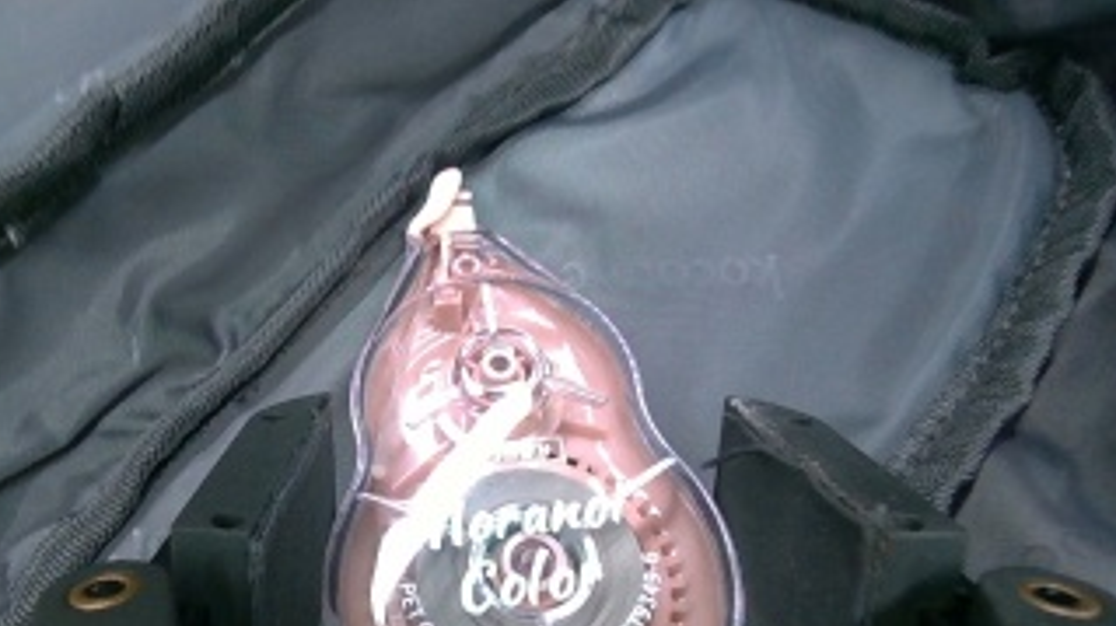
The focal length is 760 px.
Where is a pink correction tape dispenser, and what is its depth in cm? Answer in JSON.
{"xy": [530, 599], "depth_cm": 7.8}
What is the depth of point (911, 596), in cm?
6.8
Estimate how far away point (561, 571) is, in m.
0.079
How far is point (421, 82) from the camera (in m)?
0.134
